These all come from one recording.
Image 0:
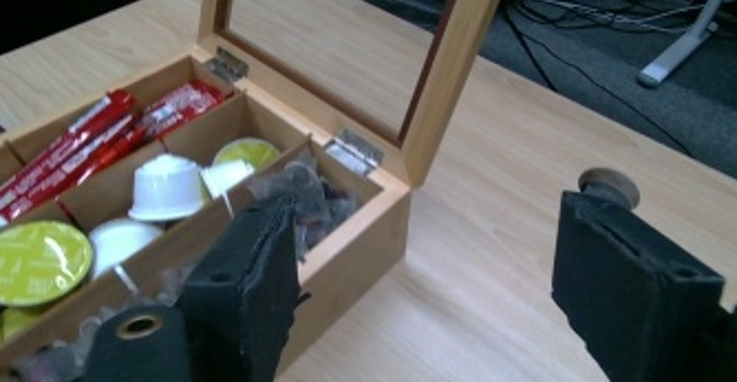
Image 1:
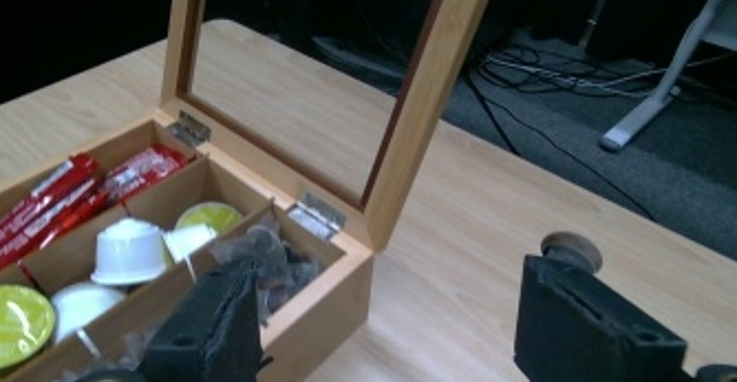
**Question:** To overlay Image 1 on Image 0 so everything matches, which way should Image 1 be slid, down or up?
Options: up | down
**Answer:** up

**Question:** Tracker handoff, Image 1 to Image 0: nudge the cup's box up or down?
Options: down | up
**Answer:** up

